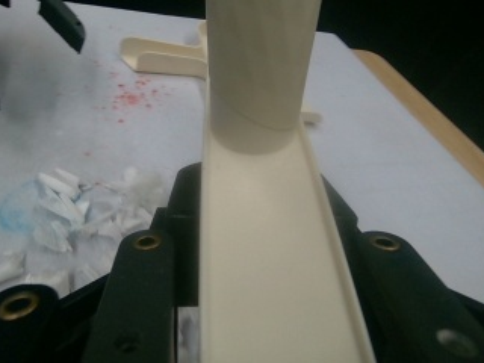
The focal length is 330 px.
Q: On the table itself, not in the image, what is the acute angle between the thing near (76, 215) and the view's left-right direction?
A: about 52°
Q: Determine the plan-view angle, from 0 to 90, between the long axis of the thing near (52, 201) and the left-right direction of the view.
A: about 32°
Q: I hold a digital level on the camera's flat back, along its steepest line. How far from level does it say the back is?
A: about 45°
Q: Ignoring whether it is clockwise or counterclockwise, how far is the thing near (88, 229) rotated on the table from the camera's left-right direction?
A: about 57°
